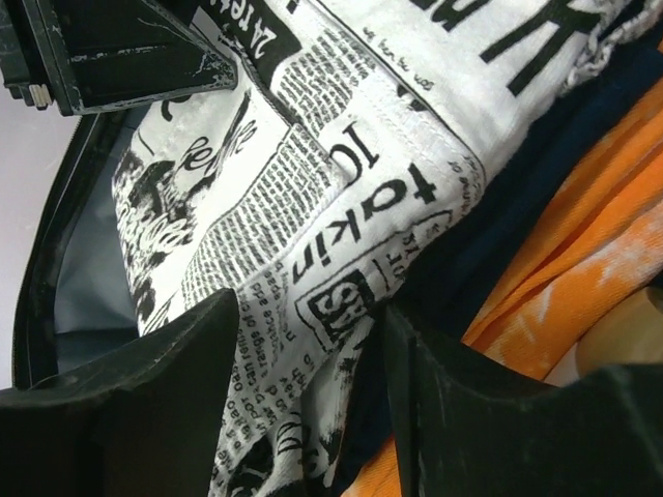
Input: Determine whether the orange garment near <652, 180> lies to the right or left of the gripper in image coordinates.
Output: right
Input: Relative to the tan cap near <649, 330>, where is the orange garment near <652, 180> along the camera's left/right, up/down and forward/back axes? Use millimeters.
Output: right: 11 / up: 40 / forward: 13
